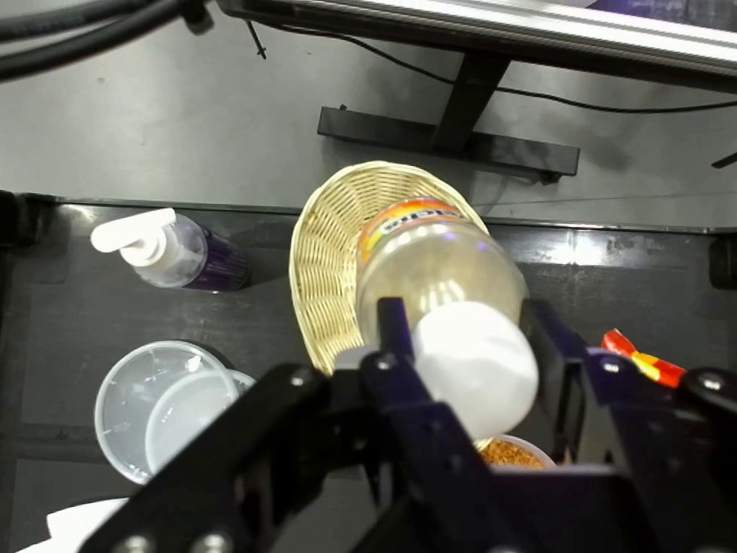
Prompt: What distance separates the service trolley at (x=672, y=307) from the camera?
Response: roughly 48.4 cm

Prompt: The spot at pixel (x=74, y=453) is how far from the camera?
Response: roughly 48.4 cm

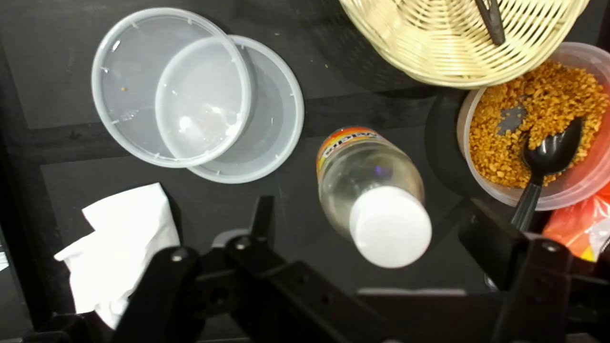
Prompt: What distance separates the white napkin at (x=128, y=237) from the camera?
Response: roughly 30.0 cm

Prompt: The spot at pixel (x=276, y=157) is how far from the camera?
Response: roughly 28.9 cm

